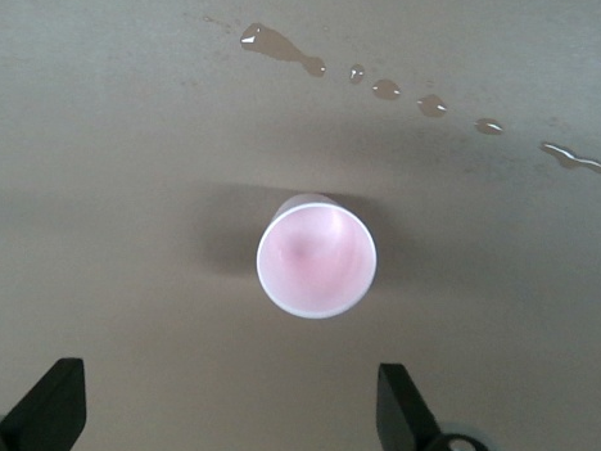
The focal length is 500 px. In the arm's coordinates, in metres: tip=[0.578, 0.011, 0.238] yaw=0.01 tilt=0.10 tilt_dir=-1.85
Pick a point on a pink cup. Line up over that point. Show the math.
Pink cup: at (317, 251)
Where the gripper would land: (259, 222)
Gap right in the image ≈ 0.047 m
Gap up in the image ≈ -0.023 m
Image right, in the arm's axes = (cos(yaw), sin(yaw)) = (cos(0.01), sin(0.01)) = (1.000, 0.010)
Image up, in the arm's axes = (-sin(yaw), cos(yaw)) = (-0.010, 1.000)
Move = gap right × image right + gap up × image up = 0.047 × (1.000, 0.010) + (-0.023) × (-0.010, 1.000) = (0.047, -0.023) m
New position = tip + move = (0.578, 0.011) + (0.047, -0.023) = (0.625, -0.012) m
Distance to move = √(0.047² + (-0.023)²) = 0.052 m
Lined up to begin with (within 0.02 m)? 0.052 ≥ 0.02, so no
